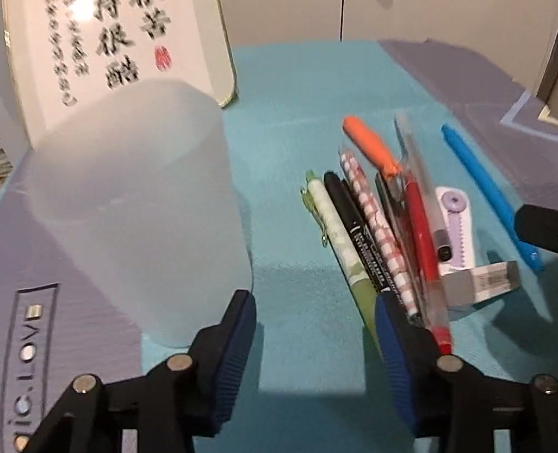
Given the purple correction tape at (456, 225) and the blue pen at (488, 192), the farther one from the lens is the blue pen.
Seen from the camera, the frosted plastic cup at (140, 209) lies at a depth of 8.2 cm.
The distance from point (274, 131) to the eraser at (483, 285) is 18.4 cm.
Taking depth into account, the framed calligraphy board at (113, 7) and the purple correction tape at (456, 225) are 29.9 cm apart.
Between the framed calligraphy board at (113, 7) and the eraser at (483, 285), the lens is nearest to the eraser.
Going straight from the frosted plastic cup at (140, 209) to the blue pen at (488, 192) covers 20.7 cm.
